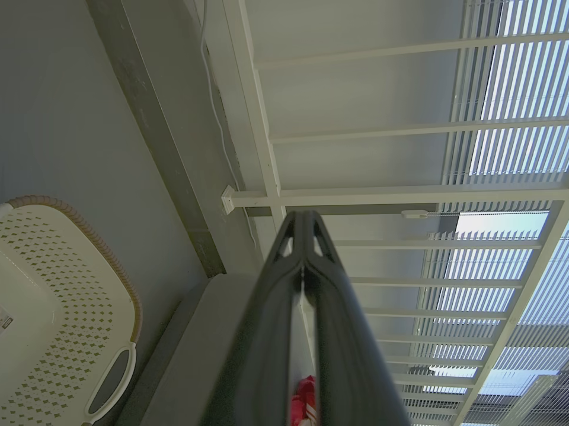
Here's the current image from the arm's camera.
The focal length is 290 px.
### i need the depth for the spot at pixel (x=280, y=14)
In centimeters, please. A rough figure will do. Return JSON.
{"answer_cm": 80}

### i need the depth for the spot at pixel (x=393, y=222)
In centimeters, please. A rough figure will do. Return JSON.
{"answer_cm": 112}

### i need the depth for the spot at pixel (x=562, y=323)
In centimeters, please. A rough figure will do. Return JSON.
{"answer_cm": 121}

